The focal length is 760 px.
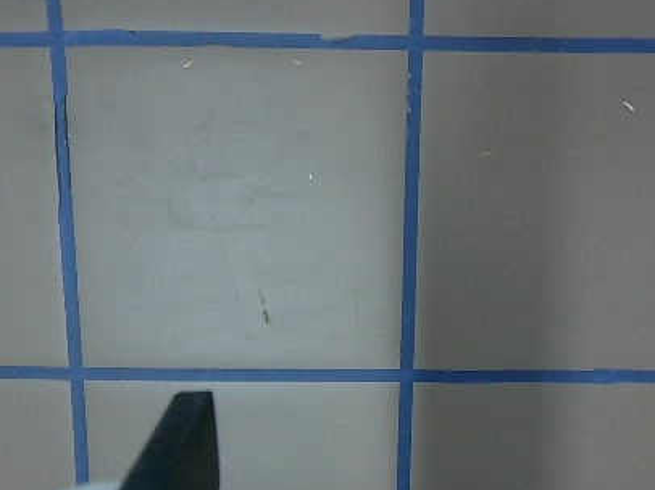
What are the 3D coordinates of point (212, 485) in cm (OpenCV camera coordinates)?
(-2.1, 4.5, 14.3)

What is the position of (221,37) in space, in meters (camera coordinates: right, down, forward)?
(-0.069, -0.137, 0.500)

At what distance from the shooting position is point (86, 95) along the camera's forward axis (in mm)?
514

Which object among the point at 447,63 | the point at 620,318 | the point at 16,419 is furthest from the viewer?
the point at 16,419

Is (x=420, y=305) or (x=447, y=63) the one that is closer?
(x=447, y=63)

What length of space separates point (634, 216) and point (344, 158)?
206mm

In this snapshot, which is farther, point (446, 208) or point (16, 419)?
point (16, 419)

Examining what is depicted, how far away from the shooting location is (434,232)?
0.522m

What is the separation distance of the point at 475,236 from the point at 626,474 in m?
0.219

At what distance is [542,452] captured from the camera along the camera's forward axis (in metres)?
0.555

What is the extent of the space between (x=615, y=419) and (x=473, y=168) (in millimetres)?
217

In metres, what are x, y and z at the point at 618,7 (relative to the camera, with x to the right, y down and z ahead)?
(0.192, -0.157, 0.481)

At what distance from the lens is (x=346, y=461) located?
56.5 cm

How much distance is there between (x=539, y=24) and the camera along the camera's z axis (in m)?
0.486

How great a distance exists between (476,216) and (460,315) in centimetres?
7.2

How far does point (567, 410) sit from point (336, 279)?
0.196 metres

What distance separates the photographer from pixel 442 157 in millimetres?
510

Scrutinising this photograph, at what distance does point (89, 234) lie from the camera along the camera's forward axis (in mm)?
535

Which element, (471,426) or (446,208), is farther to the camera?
(471,426)

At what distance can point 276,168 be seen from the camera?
518 millimetres

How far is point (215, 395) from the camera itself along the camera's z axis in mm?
558

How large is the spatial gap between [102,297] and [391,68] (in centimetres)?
25.7

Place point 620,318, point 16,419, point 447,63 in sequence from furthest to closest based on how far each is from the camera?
1. point 16,419
2. point 620,318
3. point 447,63
